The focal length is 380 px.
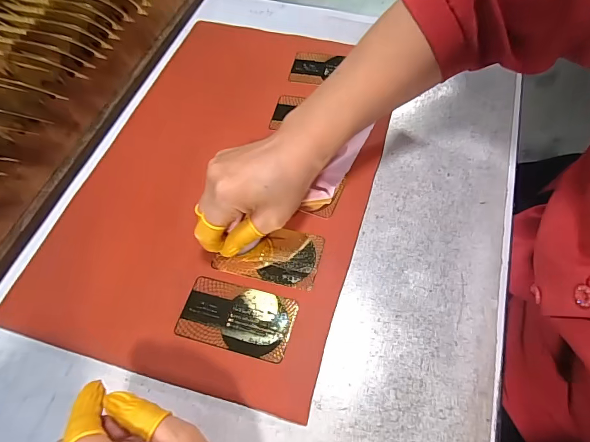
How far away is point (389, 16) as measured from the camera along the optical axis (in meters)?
0.296

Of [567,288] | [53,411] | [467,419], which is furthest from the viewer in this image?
[53,411]

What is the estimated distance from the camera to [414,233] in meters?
0.322

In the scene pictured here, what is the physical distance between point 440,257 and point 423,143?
12.3 centimetres

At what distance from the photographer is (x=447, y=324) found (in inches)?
11.11

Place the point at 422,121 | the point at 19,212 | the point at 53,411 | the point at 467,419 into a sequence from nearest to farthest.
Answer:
the point at 467,419 < the point at 53,411 < the point at 19,212 < the point at 422,121

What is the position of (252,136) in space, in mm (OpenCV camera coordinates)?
(-51, -104, 467)

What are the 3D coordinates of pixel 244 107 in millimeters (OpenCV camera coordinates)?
(-59, -138, 466)

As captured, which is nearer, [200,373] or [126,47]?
[200,373]

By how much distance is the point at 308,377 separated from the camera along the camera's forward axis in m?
0.270

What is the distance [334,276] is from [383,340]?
62 millimetres

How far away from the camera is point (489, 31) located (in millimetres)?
289

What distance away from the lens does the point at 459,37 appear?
0.274 metres

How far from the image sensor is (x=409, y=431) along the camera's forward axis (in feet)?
0.823

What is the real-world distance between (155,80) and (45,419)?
0.357 m

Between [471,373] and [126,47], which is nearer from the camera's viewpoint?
[471,373]

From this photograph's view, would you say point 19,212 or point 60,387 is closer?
point 60,387

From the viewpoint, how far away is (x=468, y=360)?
26.8cm

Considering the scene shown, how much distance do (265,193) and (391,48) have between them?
14.6 cm

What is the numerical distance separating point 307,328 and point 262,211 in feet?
0.310

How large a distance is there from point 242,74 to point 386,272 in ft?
0.991

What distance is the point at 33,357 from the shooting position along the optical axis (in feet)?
0.982

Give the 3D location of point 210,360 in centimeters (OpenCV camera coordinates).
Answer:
(-6.1, 10.2, 27.9)
